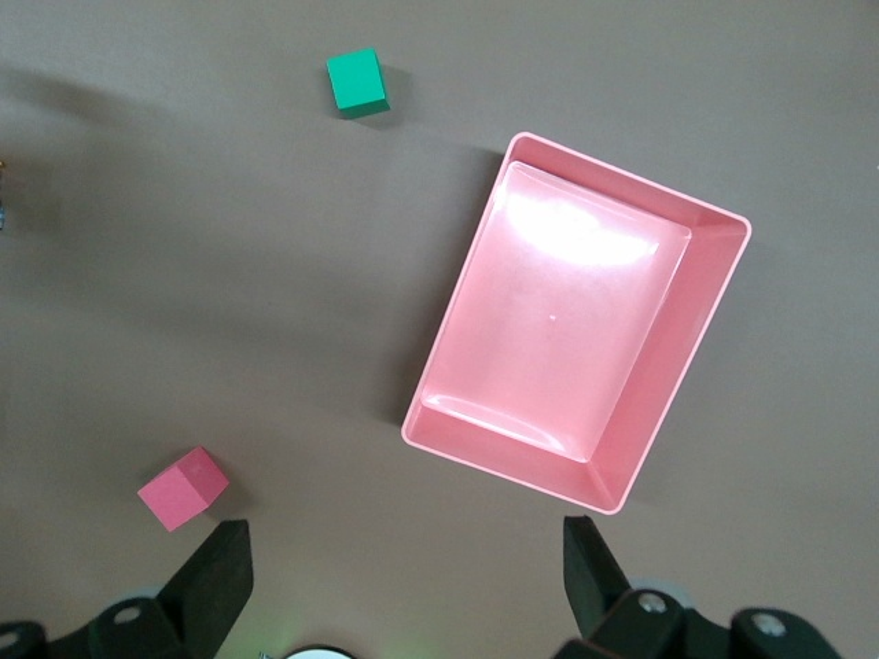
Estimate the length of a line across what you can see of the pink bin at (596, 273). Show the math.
Actual span ≈ 25.5 cm
Edges: (457, 284), (683, 373)
Span in the image = √((683 − 457)² + (373 − 284)²) = 243 px
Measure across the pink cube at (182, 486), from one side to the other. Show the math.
Actual span ≈ 6.2 cm
Edges: (168, 467), (201, 511)
Span in the image = √((201 − 168)² + (511 − 467)²) = 55 px
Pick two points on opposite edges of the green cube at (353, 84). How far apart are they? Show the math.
Actual span ≈ 5.1 cm
Edges: (333, 90), (382, 78)
Span in the image = √((382 − 333)² + (90 − 78)²) = 50 px
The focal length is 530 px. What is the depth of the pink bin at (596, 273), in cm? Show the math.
Depth = focal length × actual span ÷ span in the image = 530 × 25.5 ÷ 243 = 55.6 cm
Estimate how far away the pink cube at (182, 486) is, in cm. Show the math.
Depth = focal length × actual span ÷ span in the image = 530 × 6.2 ÷ 55 = 59.7 cm
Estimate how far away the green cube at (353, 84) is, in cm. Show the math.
Depth = focal length × actual span ÷ span in the image = 530 × 5.1 ÷ 50 = 54.1 cm
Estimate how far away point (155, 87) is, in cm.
57.6
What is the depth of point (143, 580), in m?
0.699
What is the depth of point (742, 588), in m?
0.672
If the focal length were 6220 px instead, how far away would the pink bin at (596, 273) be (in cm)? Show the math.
Depth = focal length × actual span ÷ span in the image = 6220 × 25.5 ÷ 243 = 652.7 cm
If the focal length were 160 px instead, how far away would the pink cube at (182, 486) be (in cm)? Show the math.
Depth = focal length × actual span ÷ span in the image = 160 × 6.2 ÷ 55 = 18.0 cm
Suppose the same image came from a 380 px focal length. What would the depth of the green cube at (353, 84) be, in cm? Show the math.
Depth = focal length × actual span ÷ span in the image = 380 × 5.1 ÷ 50 = 38.8 cm
